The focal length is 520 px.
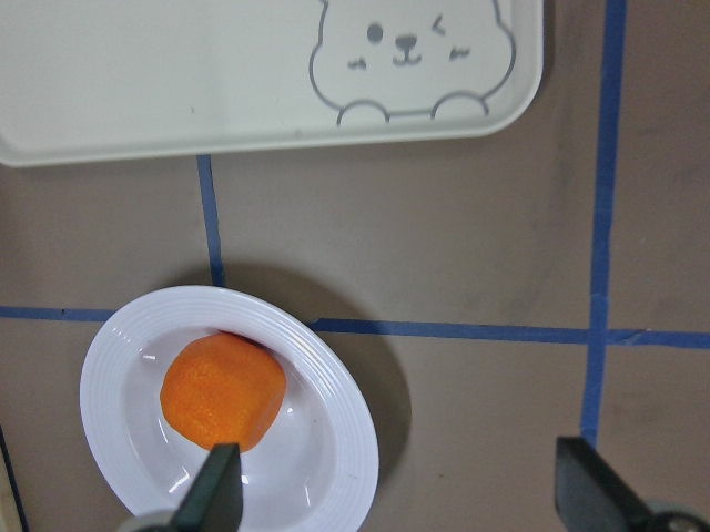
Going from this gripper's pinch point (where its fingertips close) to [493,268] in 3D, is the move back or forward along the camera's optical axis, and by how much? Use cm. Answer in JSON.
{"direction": "forward", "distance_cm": 15.0}

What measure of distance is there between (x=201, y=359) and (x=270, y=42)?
0.194m

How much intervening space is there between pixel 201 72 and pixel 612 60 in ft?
0.770

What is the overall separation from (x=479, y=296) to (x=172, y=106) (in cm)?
22.8

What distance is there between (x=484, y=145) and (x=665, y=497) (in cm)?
24.9

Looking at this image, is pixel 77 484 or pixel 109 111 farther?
pixel 77 484

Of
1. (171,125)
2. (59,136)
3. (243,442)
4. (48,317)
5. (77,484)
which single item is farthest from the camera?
(77,484)

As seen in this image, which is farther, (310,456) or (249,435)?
(310,456)

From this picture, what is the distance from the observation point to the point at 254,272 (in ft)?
1.149

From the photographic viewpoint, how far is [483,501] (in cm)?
35.7

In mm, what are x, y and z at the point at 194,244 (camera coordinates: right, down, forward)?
(-112, -15, 355)

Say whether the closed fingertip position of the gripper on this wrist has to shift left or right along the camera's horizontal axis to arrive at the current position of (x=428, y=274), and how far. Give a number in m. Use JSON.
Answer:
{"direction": "right", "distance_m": 0.033}

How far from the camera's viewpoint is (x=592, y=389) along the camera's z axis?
31.6 cm

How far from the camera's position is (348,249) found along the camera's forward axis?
0.329 meters

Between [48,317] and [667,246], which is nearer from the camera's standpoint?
[667,246]

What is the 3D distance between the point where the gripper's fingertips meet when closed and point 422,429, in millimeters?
203

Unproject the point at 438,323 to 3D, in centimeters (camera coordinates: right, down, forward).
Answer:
(5.2, 3.6, 32.8)

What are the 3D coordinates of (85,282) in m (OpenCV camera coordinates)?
(-0.203, 0.012, 0.386)

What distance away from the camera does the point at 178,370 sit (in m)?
0.317

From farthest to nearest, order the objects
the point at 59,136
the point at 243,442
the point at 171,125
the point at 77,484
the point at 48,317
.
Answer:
the point at 77,484, the point at 48,317, the point at 59,136, the point at 171,125, the point at 243,442

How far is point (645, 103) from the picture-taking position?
268 millimetres

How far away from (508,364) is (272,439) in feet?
0.597

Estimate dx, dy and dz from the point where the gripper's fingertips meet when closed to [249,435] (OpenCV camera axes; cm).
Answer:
(-7.7, 4.5, 15.2)

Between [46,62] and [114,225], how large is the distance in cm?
11.5

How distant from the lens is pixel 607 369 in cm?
31.1

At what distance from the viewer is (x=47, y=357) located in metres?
0.416

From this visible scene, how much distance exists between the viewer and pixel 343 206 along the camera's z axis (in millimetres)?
322
